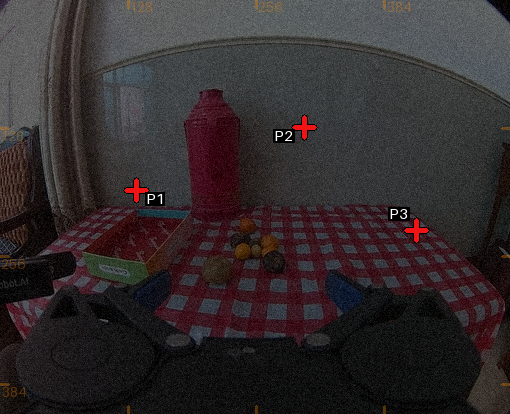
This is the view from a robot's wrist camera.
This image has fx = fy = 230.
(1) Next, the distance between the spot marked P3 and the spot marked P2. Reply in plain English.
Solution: approx 46 cm
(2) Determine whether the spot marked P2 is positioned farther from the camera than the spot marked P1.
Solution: Nope
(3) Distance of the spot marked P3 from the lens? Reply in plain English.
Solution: Looks like 55 cm.
